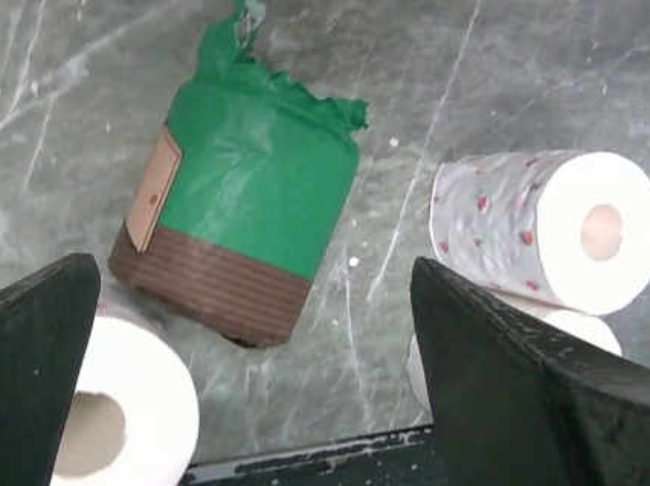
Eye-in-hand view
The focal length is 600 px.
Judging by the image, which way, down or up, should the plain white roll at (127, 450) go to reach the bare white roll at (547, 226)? Up.
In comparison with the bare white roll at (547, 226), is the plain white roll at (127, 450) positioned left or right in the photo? Left.
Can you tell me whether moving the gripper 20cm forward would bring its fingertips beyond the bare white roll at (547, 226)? Yes.
